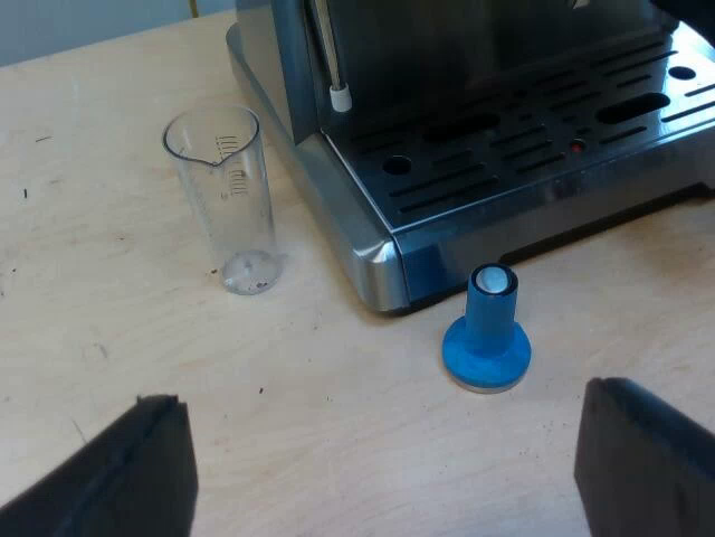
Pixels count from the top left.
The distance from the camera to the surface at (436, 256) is 39.5 centimetres.
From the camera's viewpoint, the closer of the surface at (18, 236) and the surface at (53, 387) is the surface at (53, 387).
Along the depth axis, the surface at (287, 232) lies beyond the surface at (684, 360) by 8.8 centimetres.
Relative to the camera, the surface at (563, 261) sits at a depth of 44.5 centimetres.
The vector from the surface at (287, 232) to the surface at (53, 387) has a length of 17.9 centimetres.
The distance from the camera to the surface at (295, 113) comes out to 44.5 centimetres.
